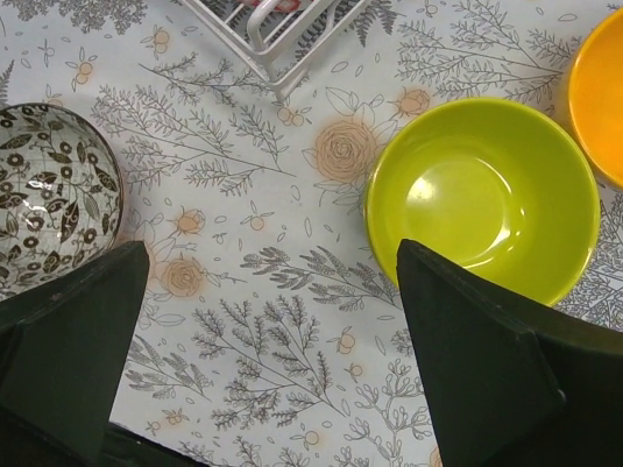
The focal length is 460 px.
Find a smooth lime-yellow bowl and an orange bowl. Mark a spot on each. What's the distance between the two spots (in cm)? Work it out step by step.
Smooth lime-yellow bowl: at (482, 181), depth ≈ 26.6 cm
Orange bowl: at (607, 89), depth ≈ 27.5 cm
Difference in the image plane ≈ 9.8 cm
Depth difference = 27.5 − 26.6 = 0.9 cm
Total distance = √(difference in the image plane² + depth difference²) = √(9.8² + 0.9²) = 9.8 cm
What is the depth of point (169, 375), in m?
0.32
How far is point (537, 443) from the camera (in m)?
0.07
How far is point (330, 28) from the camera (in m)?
0.29
